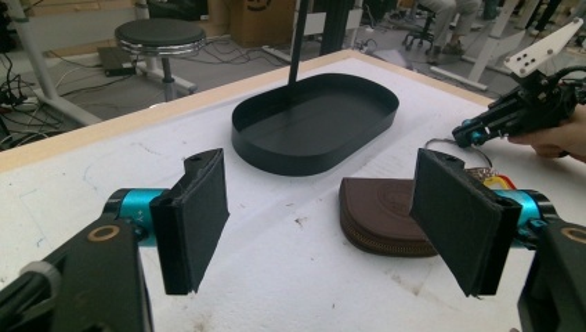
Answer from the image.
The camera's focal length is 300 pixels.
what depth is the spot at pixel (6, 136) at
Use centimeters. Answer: 127.9cm
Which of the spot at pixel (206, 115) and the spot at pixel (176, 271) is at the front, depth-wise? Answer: The spot at pixel (176, 271)
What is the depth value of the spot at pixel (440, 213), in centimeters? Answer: 9.2cm
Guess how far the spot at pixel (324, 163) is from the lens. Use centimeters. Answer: 35.1cm
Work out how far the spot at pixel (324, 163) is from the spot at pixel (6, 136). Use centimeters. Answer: 157.6cm
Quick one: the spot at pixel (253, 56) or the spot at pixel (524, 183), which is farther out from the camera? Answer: The spot at pixel (253, 56)
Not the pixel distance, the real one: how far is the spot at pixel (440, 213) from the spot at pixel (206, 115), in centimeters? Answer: 38.9cm
